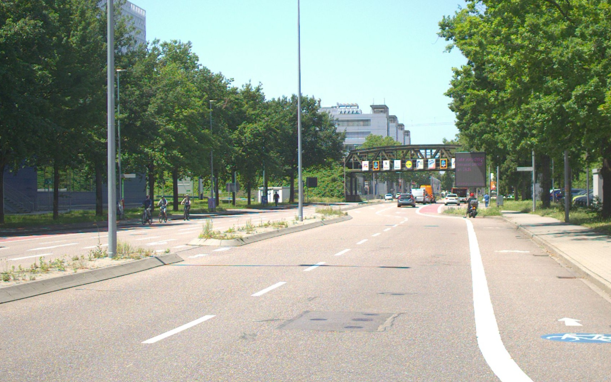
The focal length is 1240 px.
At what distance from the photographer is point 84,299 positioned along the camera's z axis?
1742 cm

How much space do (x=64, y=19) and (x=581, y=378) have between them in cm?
5786

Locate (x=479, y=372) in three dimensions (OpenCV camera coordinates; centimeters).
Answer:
(151, 157, 1082)

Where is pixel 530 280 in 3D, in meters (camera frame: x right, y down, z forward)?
(4.13, 1.63, 22.86)

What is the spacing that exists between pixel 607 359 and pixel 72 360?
4.96m

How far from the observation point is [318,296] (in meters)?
18.7

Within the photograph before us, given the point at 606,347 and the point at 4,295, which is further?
the point at 4,295

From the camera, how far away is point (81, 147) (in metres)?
78.2

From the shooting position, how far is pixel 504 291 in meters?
20.1

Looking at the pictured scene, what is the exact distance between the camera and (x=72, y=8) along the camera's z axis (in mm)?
71621

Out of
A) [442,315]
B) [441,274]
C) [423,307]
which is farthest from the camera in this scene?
[441,274]

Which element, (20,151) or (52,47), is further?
(20,151)

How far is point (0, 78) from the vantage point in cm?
6098

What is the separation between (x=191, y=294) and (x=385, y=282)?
4476mm

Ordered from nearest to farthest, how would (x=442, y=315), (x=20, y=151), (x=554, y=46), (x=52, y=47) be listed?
(x=442, y=315) → (x=554, y=46) → (x=52, y=47) → (x=20, y=151)

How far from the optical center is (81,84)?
236 ft

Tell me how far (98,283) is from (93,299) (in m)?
2.87

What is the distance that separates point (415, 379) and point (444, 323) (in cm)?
486

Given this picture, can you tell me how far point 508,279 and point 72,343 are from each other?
1211cm

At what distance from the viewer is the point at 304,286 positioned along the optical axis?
2059cm

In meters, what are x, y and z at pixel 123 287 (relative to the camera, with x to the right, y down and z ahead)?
(-2.90, 1.53, 19.76)

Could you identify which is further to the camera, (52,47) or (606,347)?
(52,47)

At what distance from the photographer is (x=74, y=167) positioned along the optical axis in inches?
3112
